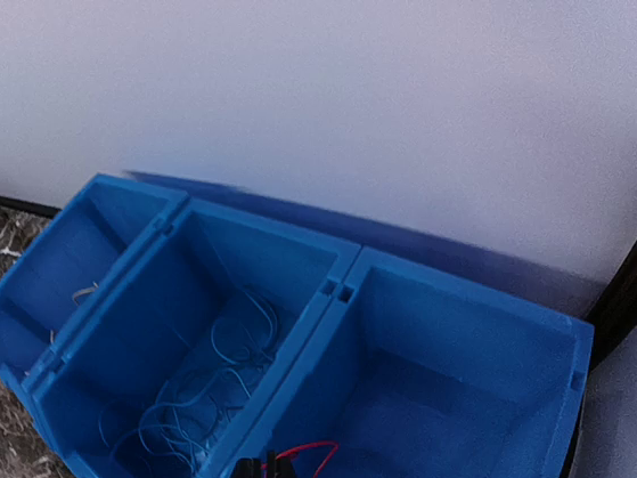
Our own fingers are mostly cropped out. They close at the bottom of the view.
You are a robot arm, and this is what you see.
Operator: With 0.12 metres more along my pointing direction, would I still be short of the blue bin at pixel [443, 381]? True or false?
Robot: true
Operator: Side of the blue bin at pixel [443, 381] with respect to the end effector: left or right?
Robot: right
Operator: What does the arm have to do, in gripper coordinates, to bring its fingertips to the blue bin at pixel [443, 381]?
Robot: 0.141 metres to the right, 0.106 metres down, 0.151 metres forward
